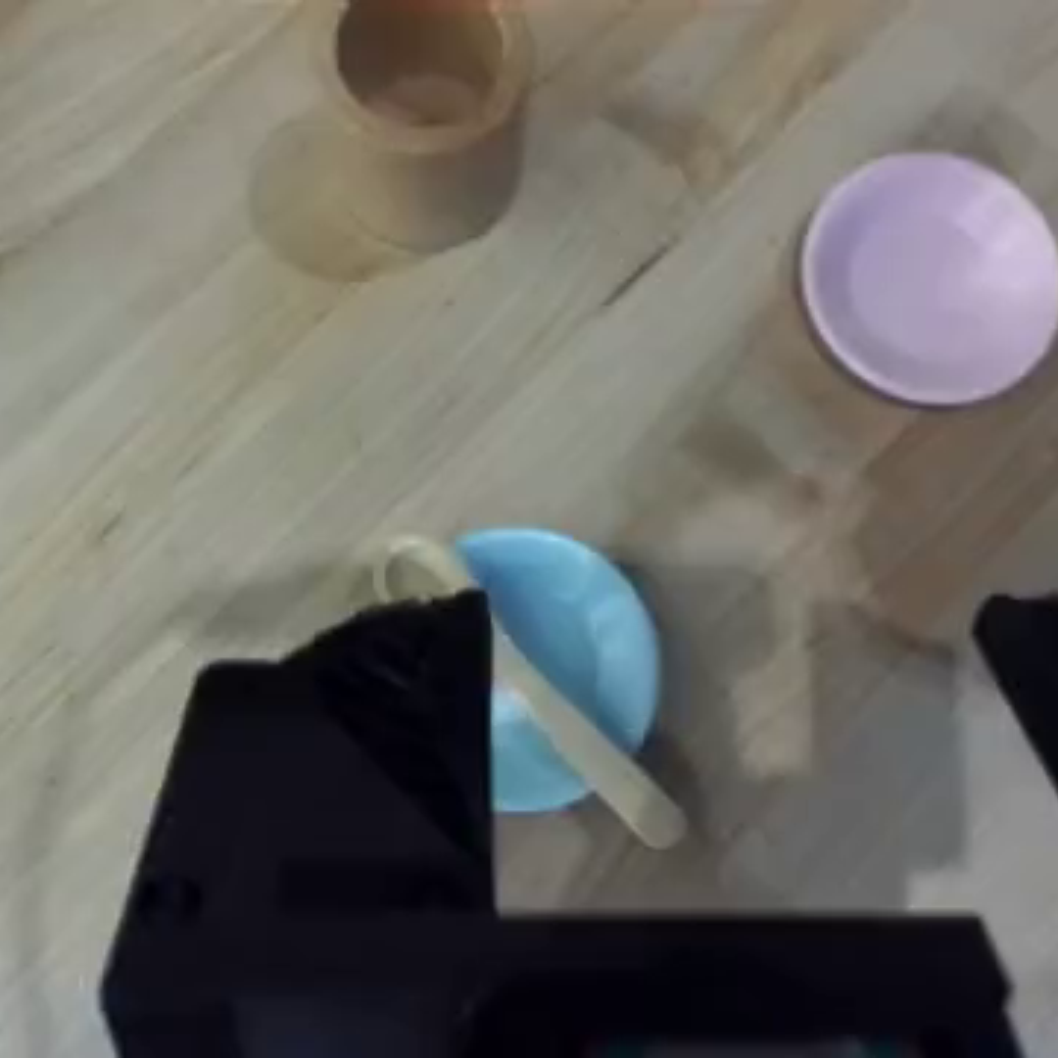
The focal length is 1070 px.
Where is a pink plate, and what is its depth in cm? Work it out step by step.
Position in the image: (930, 245)
Edge pixels: (840, 185), (1027, 372)
Size in the image = sqrt((1027 - 840)^2 + (372 - 185)^2) = 264 px
Actual size: about 7.9 cm
Distance from the camera = focal length * actual size / size in the image = 1070 * 7.9 / 264 = 32.0 cm
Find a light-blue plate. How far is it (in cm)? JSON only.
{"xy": [565, 601], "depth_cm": 30.6}
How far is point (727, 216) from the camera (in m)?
0.335
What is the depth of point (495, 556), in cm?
30.4
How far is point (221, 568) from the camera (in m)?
0.311
